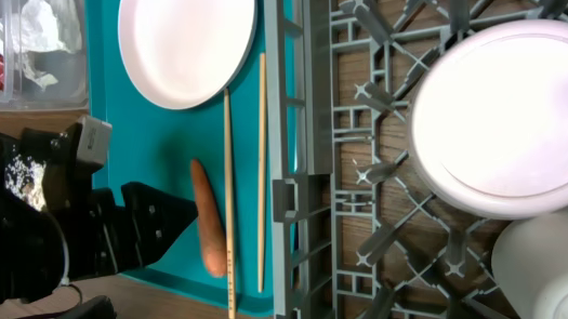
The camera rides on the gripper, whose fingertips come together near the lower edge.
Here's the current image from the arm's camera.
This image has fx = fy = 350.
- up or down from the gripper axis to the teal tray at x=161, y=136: Down.
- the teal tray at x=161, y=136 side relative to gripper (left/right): Left.
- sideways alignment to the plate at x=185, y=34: 10.8 cm to the left.
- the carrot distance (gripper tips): 28.1 cm.
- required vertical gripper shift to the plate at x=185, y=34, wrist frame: 6.6 cm up.
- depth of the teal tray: 41.6 cm.
